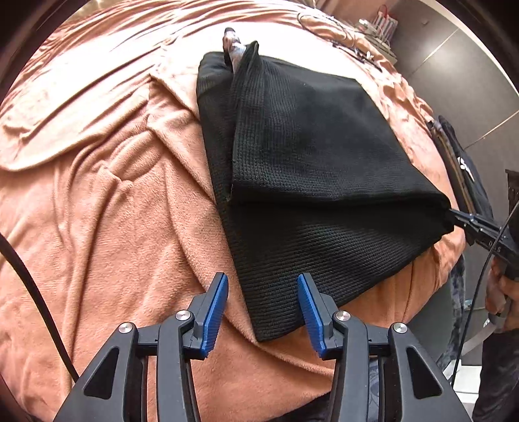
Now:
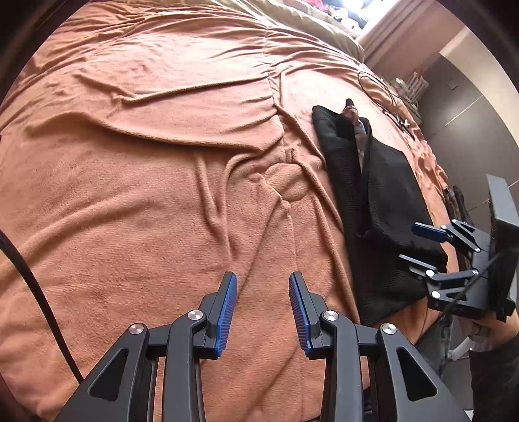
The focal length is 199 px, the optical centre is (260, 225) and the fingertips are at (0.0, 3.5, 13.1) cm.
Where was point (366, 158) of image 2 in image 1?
[237, 83]
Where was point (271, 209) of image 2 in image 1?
[102, 198]
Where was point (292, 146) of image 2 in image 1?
[149, 112]
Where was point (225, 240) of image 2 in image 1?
[66, 244]
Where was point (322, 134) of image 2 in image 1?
[198, 80]
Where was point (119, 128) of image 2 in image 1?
[13, 168]
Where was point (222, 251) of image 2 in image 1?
[66, 256]
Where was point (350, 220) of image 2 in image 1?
[221, 180]
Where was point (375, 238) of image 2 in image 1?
[255, 196]
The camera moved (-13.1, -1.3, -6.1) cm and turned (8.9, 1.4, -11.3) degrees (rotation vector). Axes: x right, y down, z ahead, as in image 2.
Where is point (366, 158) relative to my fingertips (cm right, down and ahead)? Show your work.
In image 1: (237, 83)
Lens distortion: too large to triangulate
Estimated depth ≈ 20.7 cm
Right of the camera ≈ 12.8 cm
Down from the camera ≈ -8.1 cm
Offset = (right, down, depth) − fingertips = (12.8, -8.1, 20.7) − (0.0, 3.5, 13.1) = (12.8, -11.6, 7.6) cm
Would closing now pinch that exact spot? no
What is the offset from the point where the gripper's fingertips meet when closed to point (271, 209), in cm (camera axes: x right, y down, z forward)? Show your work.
In image 1: (102, 198)
Lens distortion: too large to triangulate
Estimated depth ≈ 18.3 cm
Right of the camera = (x − centre x) × depth / focal length = (271 − 260) × 18.3 / 199 = 1.0 cm
Down from the camera = (y − centre y) × depth / focal length = (209 − 225) × 18.3 / 199 = -1.5 cm
Offset = (right, down, depth) − fingertips = (1.0, -1.5, 18.3) − (0.0, 3.5, 13.1) = (1.0, -5.0, 5.2) cm
Would closing now pinch that exact spot? no
